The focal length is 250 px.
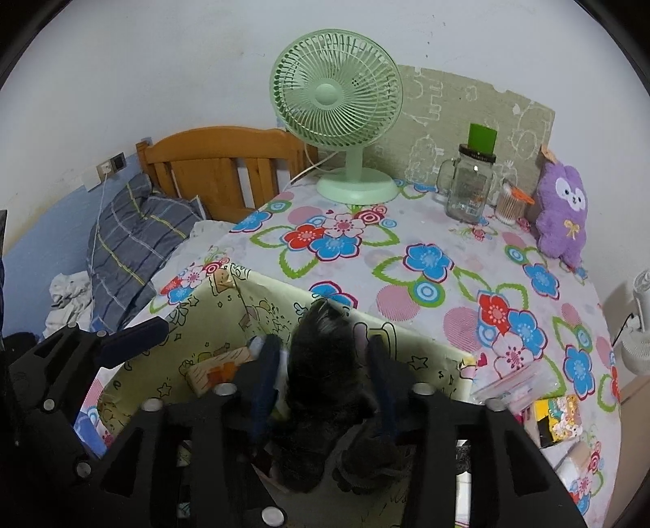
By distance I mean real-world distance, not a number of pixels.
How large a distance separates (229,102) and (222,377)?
776mm

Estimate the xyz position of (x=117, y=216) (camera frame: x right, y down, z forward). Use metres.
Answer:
(-0.862, -0.259, 0.765)

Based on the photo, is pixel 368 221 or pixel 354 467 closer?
pixel 354 467

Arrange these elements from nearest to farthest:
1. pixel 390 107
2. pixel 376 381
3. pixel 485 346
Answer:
pixel 376 381 < pixel 485 346 < pixel 390 107

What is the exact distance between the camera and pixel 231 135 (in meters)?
0.638

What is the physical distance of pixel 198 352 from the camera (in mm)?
180

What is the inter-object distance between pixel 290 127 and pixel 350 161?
0.146 metres

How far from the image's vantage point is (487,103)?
1.123 feet

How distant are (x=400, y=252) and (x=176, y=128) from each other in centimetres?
96.8

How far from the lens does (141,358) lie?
13.3 centimetres

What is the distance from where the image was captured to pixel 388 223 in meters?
0.412

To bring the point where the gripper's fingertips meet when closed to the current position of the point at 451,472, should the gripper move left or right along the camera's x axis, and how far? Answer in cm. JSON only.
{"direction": "right", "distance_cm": 3.0}

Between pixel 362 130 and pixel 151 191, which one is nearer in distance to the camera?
pixel 362 130

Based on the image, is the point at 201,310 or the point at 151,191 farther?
the point at 151,191

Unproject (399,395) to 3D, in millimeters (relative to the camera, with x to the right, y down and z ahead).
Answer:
(26, 40, 76)

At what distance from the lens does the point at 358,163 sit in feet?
1.533

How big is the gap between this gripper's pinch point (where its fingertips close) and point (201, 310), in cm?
10.7

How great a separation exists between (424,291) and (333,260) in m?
0.129

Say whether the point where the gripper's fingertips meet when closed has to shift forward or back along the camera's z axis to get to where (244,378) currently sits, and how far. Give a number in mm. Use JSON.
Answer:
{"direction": "back", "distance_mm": 44}

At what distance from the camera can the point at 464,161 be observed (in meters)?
0.353

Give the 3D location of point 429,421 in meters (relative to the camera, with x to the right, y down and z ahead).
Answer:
(0.031, 0.041, 0.059)

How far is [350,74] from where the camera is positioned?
26.6cm

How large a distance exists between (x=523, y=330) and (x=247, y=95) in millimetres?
825

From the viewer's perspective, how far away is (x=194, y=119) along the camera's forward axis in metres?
0.677

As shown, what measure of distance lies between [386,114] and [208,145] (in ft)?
2.132

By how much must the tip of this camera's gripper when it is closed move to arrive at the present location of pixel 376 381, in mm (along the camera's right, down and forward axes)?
(21, 5, -36)

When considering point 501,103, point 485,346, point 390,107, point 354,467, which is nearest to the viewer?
point 354,467
